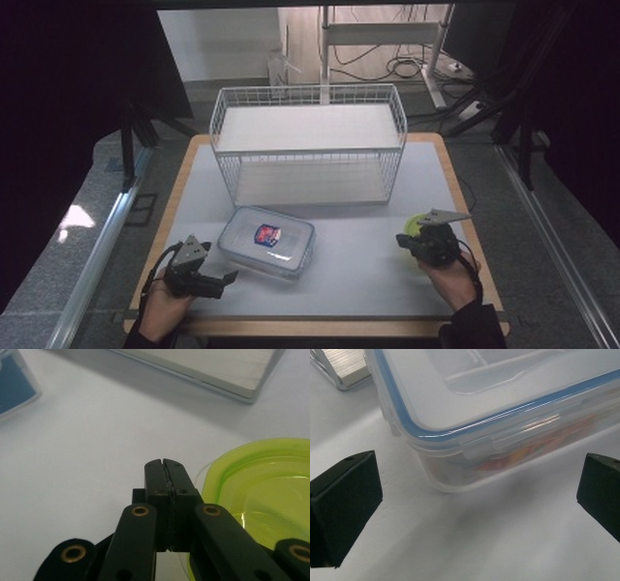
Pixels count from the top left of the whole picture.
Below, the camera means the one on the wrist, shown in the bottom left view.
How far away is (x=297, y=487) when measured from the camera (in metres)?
0.15

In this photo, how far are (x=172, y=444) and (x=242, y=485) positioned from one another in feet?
0.22

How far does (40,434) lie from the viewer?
205 millimetres

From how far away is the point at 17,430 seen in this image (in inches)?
8.22

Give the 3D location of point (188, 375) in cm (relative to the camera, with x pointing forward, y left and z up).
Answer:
(22.2, -3.5, 9.4)

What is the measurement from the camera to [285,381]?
218mm

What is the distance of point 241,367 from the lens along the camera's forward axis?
21.1 cm

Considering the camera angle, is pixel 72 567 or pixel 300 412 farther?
pixel 300 412

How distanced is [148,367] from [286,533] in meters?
0.21

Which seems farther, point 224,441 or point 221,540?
point 224,441

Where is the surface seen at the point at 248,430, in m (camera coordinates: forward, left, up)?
(0.191, -0.083, 0.031)

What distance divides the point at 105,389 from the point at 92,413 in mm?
36

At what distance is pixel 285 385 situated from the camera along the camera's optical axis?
215 millimetres

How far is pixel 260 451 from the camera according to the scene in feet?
0.53

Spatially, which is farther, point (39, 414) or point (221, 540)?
point (39, 414)

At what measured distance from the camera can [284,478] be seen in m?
0.15

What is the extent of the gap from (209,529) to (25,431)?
21.4 cm
